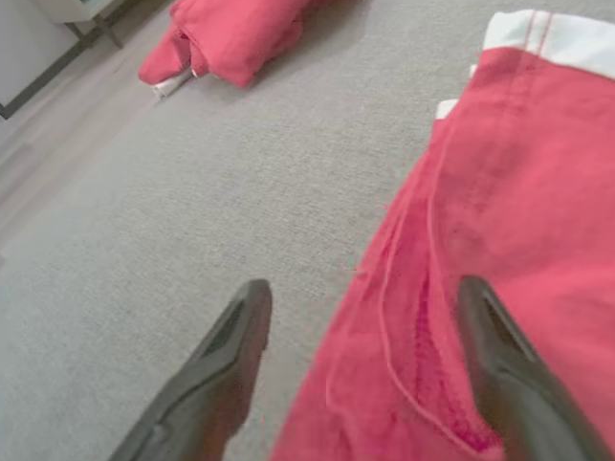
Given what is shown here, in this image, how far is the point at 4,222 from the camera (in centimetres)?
144.7

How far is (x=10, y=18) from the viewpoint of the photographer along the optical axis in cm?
197.9

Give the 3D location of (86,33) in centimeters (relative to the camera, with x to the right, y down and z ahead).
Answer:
(-94.9, -84.8, 216.9)

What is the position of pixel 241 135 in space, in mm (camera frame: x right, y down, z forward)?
(-43, -62, 321)

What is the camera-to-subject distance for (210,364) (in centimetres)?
8.5

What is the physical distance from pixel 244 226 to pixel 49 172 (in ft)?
4.847

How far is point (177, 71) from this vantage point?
1.467ft

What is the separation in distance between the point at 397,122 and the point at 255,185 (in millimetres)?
87

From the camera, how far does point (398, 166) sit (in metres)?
0.223

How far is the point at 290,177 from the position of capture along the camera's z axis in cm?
26.3

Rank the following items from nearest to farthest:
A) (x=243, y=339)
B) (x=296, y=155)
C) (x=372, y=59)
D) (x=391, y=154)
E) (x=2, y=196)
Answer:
(x=243, y=339) → (x=391, y=154) → (x=296, y=155) → (x=372, y=59) → (x=2, y=196)

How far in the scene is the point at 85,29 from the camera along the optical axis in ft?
7.109

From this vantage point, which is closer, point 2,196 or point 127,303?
point 127,303

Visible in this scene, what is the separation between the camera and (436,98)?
0.242 m

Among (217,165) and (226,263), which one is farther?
(217,165)

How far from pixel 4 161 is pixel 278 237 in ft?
6.245

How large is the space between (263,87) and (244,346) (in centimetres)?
29.2

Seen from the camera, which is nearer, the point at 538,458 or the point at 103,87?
the point at 538,458

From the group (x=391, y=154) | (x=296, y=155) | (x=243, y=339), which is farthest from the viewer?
(x=296, y=155)

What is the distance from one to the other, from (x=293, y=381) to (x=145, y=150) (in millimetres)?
270

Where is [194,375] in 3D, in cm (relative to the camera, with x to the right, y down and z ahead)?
(-2.0, 2.5, 8.3)

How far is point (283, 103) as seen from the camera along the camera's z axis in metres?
0.319

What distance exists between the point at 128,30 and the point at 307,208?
7.115ft
